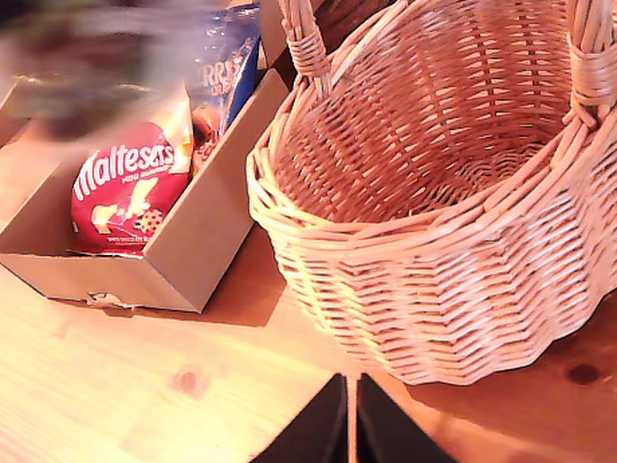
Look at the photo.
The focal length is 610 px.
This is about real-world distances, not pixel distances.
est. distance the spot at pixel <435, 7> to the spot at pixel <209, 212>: 8.3 in.
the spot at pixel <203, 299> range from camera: 17.5 in.
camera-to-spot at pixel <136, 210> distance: 19.9 in.
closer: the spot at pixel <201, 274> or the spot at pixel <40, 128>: The spot at pixel <201, 274>.
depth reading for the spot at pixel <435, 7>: 13.9 in.
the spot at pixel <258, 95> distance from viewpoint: 19.4 in.
